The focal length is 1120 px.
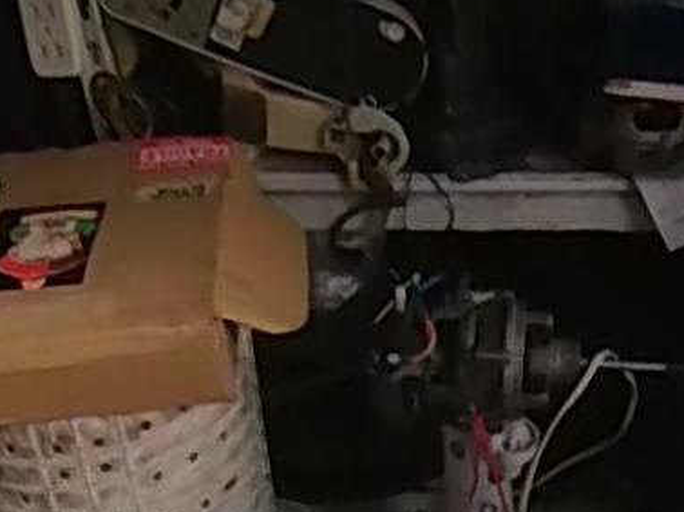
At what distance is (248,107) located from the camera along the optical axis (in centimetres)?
98.4

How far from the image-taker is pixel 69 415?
783 mm

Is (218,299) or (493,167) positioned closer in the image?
(218,299)

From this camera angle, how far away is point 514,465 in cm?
77.5

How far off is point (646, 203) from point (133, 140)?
430 millimetres

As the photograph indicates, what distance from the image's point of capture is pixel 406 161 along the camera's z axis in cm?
95.2

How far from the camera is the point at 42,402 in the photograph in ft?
2.508

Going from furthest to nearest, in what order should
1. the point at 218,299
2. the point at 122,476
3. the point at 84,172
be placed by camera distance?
the point at 84,172 → the point at 122,476 → the point at 218,299

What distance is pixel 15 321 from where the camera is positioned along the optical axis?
746mm

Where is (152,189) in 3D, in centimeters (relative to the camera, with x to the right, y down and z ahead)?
(-14.7, -5.2, 89.6)

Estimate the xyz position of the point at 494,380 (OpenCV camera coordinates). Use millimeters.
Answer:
(96, 79, 699)

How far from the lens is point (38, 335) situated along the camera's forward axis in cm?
73.6

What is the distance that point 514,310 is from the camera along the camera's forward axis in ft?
2.329

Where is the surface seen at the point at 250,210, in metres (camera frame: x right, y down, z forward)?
(-0.068, -0.034, 0.855)

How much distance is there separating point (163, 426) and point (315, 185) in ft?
0.884

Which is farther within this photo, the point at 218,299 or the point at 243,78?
the point at 243,78

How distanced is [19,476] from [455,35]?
48.8cm

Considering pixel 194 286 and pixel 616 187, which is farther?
pixel 616 187

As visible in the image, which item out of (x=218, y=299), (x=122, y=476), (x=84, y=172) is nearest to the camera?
(x=218, y=299)

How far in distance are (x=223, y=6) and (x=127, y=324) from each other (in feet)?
1.049

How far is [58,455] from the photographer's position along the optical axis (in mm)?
805

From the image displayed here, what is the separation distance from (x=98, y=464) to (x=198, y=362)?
140 mm

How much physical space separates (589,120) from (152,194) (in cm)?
35.4
